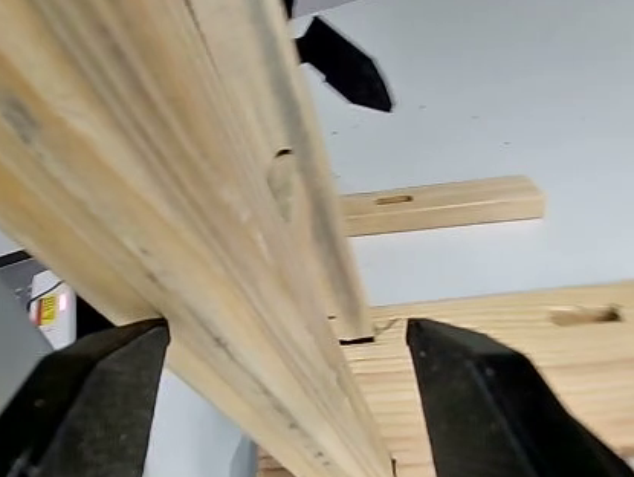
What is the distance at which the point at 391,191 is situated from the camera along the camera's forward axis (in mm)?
395

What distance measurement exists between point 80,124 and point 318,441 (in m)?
0.122

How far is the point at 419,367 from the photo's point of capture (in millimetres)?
95

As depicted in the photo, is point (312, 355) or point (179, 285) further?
point (312, 355)

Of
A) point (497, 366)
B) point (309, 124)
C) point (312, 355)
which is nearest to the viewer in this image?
point (497, 366)

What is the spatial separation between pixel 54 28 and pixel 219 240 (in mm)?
42

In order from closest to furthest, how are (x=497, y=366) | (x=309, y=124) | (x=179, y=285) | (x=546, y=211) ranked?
(x=497, y=366) → (x=179, y=285) → (x=309, y=124) → (x=546, y=211)

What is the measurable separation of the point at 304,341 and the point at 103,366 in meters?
0.064

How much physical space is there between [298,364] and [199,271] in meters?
0.047

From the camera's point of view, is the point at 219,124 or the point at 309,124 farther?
the point at 309,124

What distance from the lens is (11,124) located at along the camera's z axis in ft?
0.231

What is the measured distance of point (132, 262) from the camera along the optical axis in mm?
90

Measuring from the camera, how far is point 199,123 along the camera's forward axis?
81 millimetres

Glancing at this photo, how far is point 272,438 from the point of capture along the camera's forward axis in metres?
0.148

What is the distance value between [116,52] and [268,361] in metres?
0.077

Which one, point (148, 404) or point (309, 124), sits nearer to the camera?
point (148, 404)

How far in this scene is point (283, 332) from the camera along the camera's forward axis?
0.116m

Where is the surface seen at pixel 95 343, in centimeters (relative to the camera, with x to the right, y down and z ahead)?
(-3.7, 1.7, 7.5)

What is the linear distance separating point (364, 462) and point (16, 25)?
0.168 metres

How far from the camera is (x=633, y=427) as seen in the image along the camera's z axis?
19.4 centimetres

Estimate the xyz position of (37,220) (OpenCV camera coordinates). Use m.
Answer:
(-0.050, -0.003, 0.084)

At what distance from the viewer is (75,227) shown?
0.275ft

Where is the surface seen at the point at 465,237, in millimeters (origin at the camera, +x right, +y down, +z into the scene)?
(112, 0, 355)
